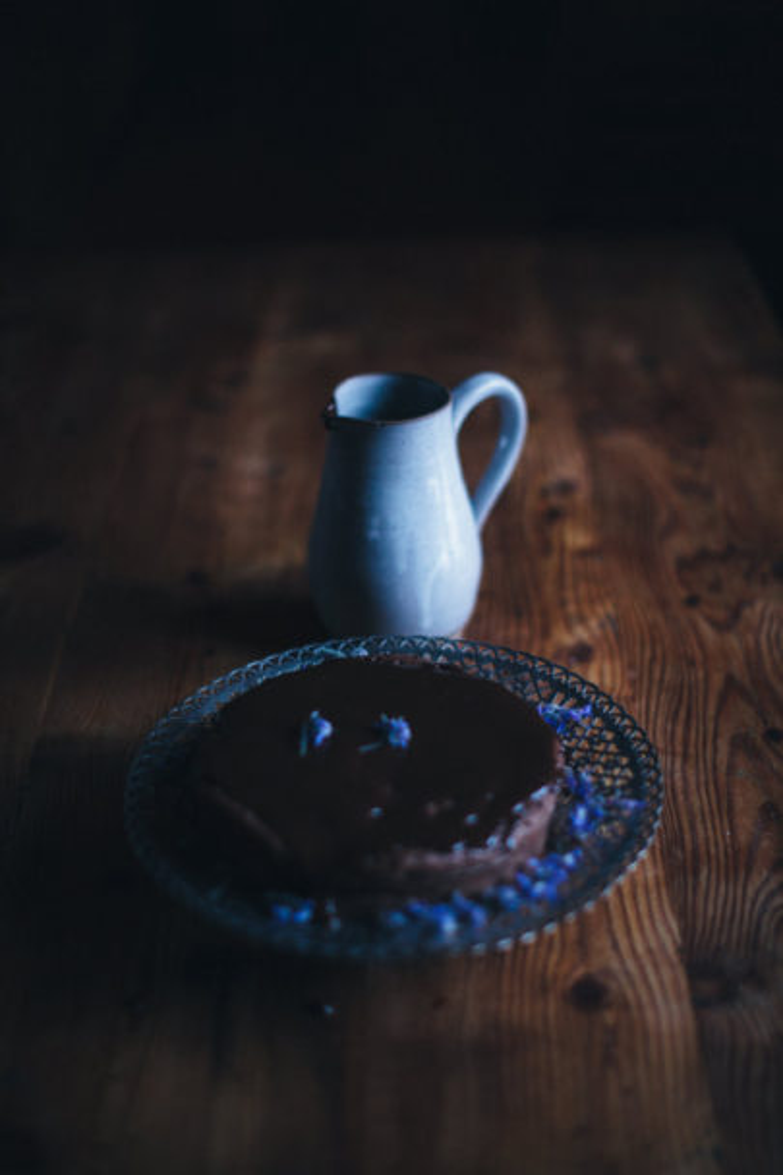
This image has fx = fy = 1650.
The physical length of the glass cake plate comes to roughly 29.0 centimetres.
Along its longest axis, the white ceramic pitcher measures 17.1 centimetres.
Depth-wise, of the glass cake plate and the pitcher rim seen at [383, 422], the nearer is the glass cake plate.
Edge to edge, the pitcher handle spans 5.1 centimetres.
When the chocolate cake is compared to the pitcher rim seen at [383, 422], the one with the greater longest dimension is the chocolate cake.
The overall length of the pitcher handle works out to 11.1 centimetres.
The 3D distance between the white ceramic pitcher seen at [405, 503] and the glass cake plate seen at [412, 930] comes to 33.2 centimetres.
